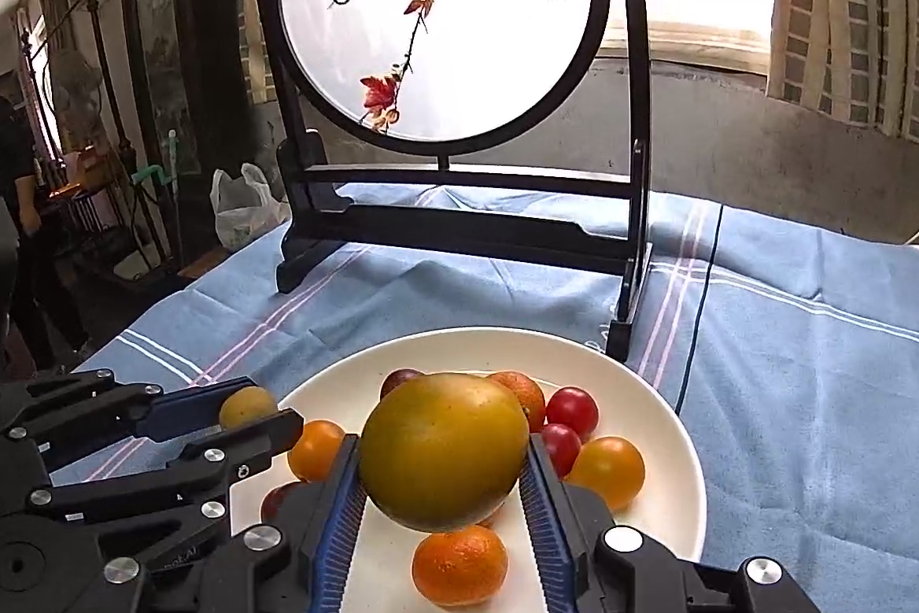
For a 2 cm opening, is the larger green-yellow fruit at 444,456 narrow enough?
No
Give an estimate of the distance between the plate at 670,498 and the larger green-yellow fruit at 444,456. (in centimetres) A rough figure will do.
Around 17 cm, point to point.
